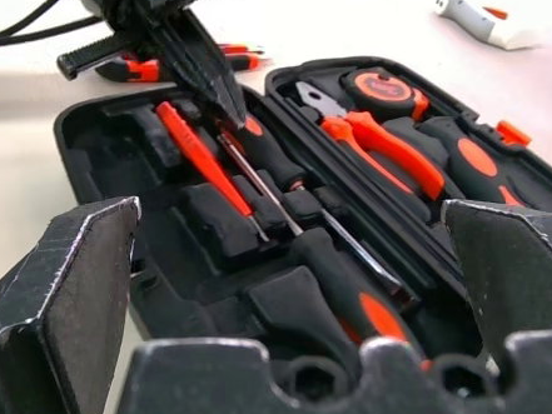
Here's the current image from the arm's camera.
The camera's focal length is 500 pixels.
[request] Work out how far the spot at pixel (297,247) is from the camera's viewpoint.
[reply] roughly 25.2 centimetres
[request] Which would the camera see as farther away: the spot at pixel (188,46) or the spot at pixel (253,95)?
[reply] the spot at pixel (253,95)
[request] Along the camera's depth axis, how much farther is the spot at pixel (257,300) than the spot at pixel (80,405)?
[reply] roughly 16.0 centimetres
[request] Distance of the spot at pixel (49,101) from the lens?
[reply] roughly 33.6 centimetres
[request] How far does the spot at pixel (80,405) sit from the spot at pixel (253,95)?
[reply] roughly 29.7 centimetres
